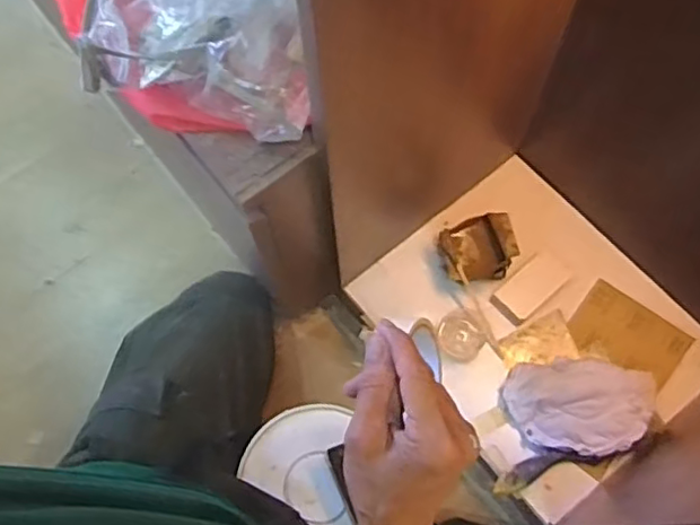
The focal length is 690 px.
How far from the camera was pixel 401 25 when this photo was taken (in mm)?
548

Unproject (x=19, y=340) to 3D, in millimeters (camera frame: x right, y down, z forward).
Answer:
(-494, 116, 1014)

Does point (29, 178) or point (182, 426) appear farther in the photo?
point (29, 178)

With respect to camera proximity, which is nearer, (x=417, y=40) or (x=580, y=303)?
(x=417, y=40)

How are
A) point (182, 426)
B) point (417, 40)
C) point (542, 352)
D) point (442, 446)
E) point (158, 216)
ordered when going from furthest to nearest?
1. point (158, 216)
2. point (542, 352)
3. point (182, 426)
4. point (417, 40)
5. point (442, 446)

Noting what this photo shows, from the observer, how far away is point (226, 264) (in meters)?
1.018

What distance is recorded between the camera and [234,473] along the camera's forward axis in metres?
0.721

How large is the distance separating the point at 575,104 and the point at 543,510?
508mm

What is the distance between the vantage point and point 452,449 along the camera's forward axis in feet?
1.293

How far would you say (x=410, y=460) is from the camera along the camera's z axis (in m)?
0.394

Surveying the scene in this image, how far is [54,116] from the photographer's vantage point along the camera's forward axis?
114.0cm

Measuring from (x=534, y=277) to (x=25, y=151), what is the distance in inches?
33.00

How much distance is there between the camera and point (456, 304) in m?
0.917

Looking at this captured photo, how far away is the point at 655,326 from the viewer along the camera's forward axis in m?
0.921

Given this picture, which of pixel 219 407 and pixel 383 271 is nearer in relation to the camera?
pixel 219 407

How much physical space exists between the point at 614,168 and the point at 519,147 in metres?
0.162

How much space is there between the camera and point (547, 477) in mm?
859

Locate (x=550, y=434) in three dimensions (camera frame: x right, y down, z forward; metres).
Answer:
(0.248, 0.213, 0.858)

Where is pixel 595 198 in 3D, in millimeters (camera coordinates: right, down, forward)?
(327, -86, 926)

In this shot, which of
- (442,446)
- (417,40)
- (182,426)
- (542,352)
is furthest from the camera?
(542,352)

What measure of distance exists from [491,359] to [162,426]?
1.400 ft

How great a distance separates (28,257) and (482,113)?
72.3cm

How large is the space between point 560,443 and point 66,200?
82.3 cm
